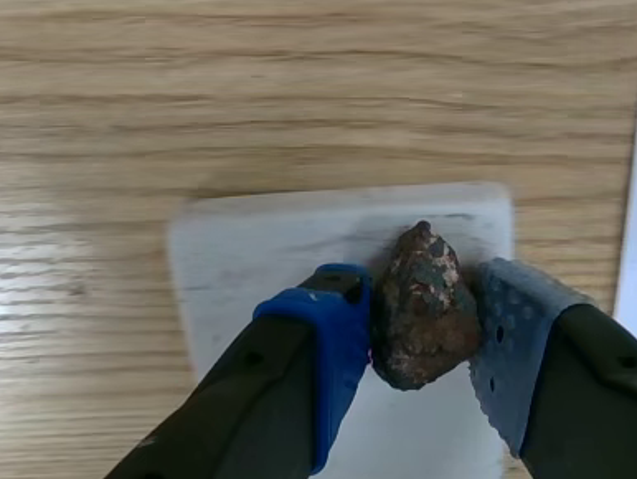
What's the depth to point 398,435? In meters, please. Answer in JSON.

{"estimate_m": 0.12}

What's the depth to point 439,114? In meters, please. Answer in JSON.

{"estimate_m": 0.11}

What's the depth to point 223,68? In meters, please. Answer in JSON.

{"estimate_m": 0.11}

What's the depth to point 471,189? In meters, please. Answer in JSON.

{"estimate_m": 0.11}

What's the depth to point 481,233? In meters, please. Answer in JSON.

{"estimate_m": 0.11}

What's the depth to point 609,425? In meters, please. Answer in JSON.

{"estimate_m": 0.09}

